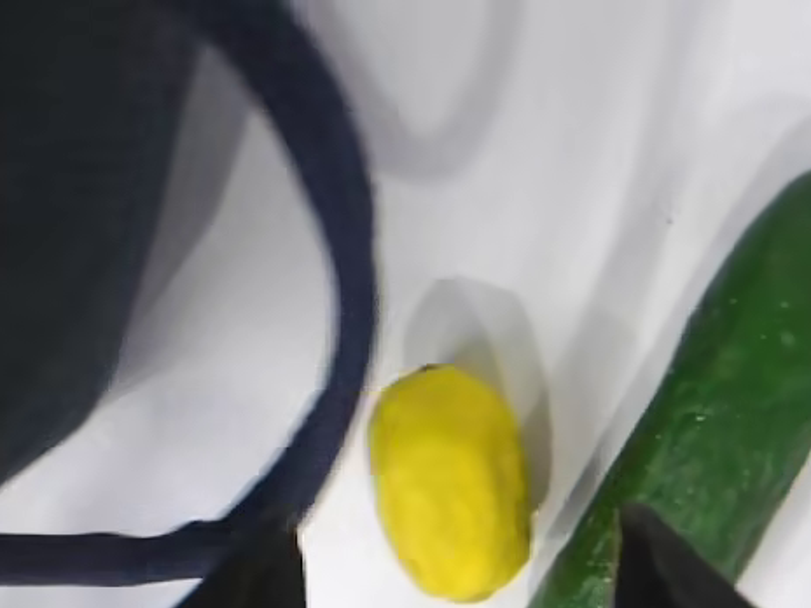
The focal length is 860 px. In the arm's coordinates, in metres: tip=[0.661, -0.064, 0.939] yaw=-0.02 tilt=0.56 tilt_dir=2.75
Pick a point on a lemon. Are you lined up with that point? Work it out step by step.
Lemon: at (444, 437)
Spot straight below the gripper: (714, 358)
Offset right in the image ≈ -0.071 m
Offset up in the image ≈ -0.024 m
Image right, in the arm's axes = (cos(yaw), sin(yaw)) = (cos(-0.02), sin(-0.02)) = (1.000, -0.020)
Image up, in the arm's axes = (-sin(yaw), cos(yaw)) = (0.020, 1.000)
Move = offset right × image right + offset up × image up = -0.071 × (1.000, -0.020) + (-0.024) × (0.020, 1.000) = (-0.071, -0.023) m
Goal = tip + move = (0.661, -0.064) + (-0.071, -0.023) = (0.590, -0.087) m
Length of the move = √((-0.071)² + (-0.023)²) = 0.075 m
Lined up (within 0.02 m)? 0.075 ≥ 0.02, so no
